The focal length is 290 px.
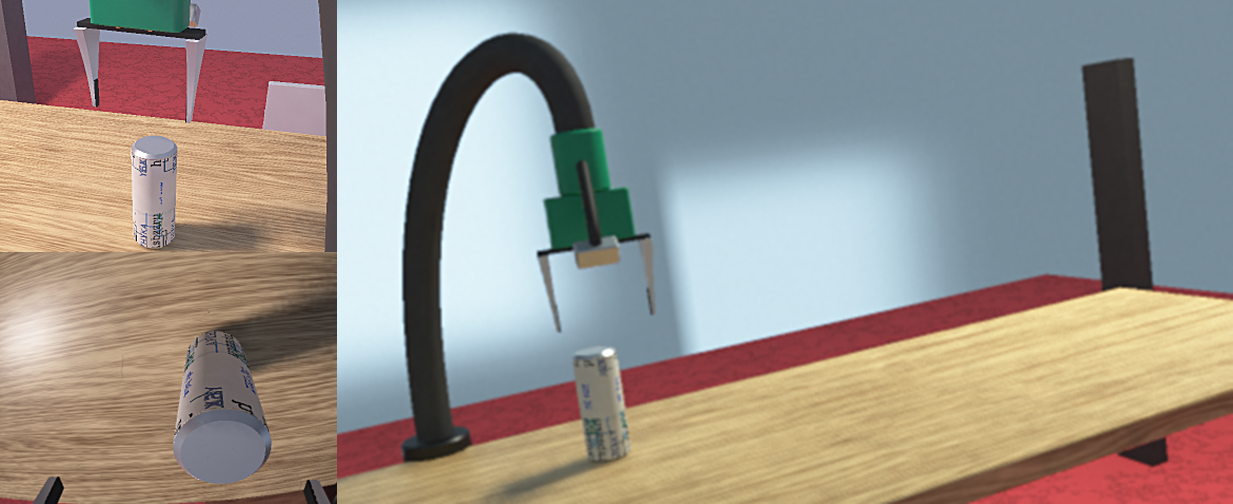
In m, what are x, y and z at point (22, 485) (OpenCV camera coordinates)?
(-0.229, 0.161, 0.390)

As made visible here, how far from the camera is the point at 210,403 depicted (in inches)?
5.69

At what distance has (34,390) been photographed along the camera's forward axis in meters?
0.306

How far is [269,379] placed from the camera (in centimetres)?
26.9

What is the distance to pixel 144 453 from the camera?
32.7 cm

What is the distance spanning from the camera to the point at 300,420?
0.285 meters

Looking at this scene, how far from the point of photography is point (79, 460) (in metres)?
0.347

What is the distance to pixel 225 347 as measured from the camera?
0.699 ft

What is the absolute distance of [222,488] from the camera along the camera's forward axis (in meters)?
0.342

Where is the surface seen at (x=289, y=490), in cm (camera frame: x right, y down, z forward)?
(15.5, 14.7, 33.5)

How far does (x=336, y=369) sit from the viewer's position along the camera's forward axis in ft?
0.836

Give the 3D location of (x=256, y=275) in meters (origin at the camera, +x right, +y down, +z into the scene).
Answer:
(0.072, -0.087, 0.227)
